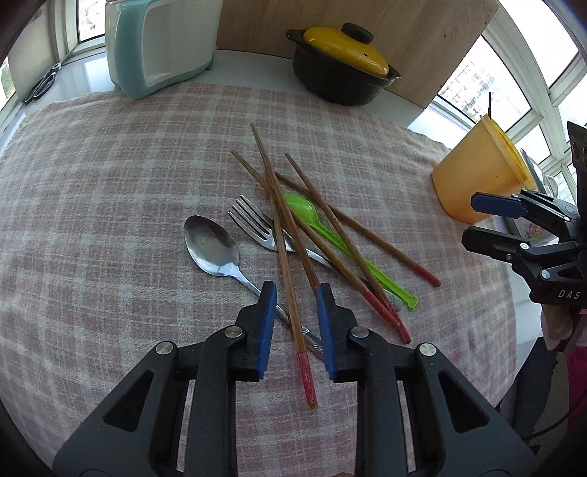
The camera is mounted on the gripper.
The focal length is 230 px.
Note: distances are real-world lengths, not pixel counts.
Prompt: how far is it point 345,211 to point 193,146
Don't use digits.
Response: seventeen centimetres

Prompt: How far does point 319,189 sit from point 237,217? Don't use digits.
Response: nine centimetres

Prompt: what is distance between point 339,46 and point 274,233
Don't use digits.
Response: twenty-six centimetres

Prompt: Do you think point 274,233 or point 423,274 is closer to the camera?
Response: point 274,233

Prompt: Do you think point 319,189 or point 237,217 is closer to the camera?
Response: point 237,217

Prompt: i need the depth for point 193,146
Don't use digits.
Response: twenty centimetres

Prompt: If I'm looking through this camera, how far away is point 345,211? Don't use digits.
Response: twenty-two centimetres

